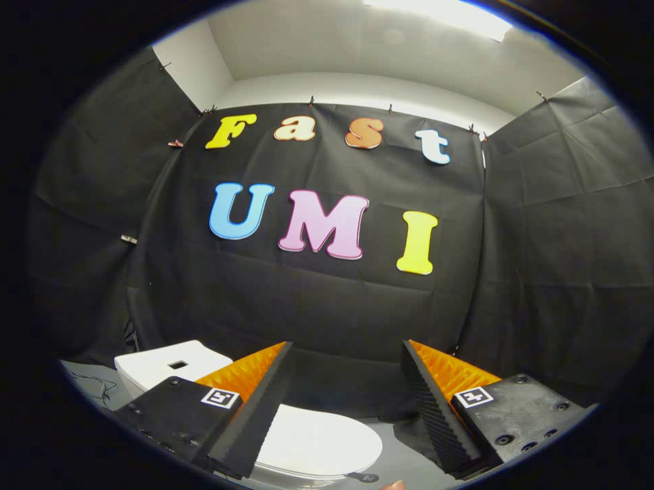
Camera-to-point at (462,137) range (cm)? Answer in a sentence.
I'd estimate 98.8 cm.
Please tell me the depth of the point at (471,344) as seen from the camera. Answer in cm. Tell me briefly.
Maybe 76.1 cm.
Work out how far the point at (328,172) is from the camera's viewpoint. Answer in cm. Tell me briefly.
Around 101.6 cm.
Give me the direct distance from the point at (328,172) to the point at (239,316). Answer in cm. Tell me briefly.
Estimated: 90.7 cm.
The point at (277,269) and the point at (428,147): distance (cm)? Tell me briefly.
~106.4 cm
How far apart are the point at (455,263) and the point at (462,137) in real space, point to point (cm)? Tell me briefly.
Best guess: 89.3 cm.
Range to the point at (455,263) (cm)? Answer in a sentence.
The point at (455,263) sits about 88.4 cm away.
